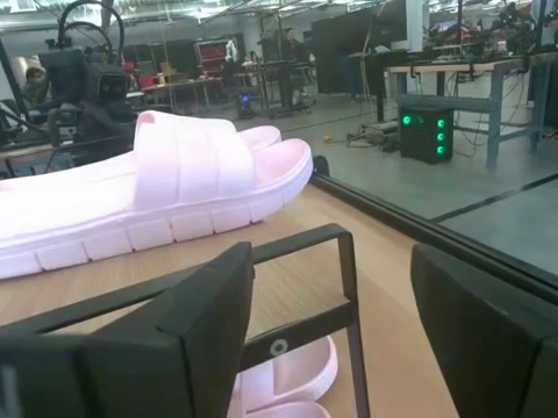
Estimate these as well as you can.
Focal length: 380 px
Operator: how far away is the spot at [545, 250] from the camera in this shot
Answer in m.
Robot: 1.92 m
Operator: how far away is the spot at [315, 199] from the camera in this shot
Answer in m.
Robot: 0.67 m
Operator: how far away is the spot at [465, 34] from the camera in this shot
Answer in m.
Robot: 3.45 m
